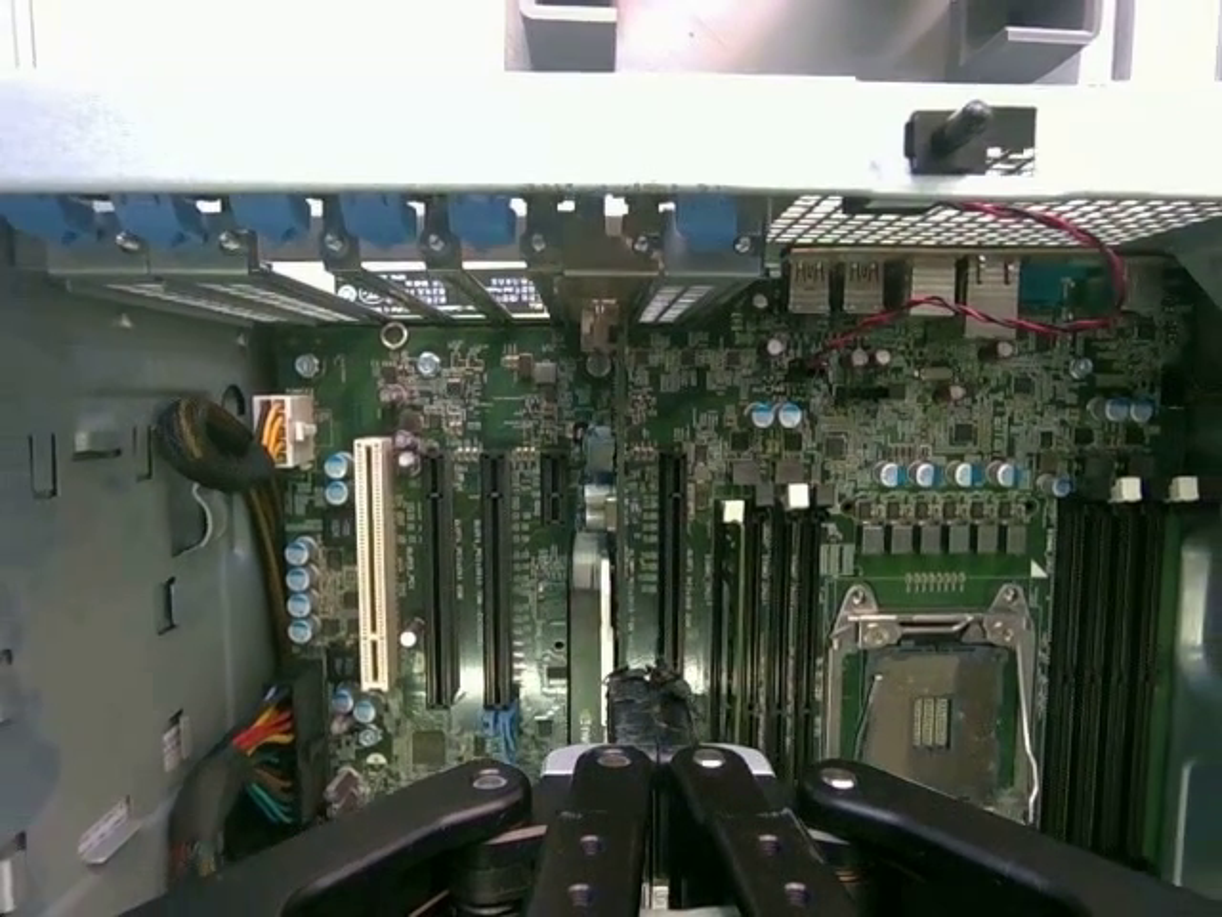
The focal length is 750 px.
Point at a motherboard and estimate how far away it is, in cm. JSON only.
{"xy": [531, 514], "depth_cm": 26.4}
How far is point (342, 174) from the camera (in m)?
0.109
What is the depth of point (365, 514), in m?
0.252
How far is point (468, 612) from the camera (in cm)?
26.6
